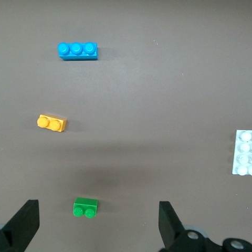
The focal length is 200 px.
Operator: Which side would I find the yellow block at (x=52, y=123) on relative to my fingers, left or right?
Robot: left
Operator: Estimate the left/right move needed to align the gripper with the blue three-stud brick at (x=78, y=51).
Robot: left 7.3 cm
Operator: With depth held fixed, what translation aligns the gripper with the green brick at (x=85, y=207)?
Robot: left 6.3 cm / down 18.4 cm
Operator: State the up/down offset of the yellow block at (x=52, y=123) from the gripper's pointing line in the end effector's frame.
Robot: up 4.3 cm
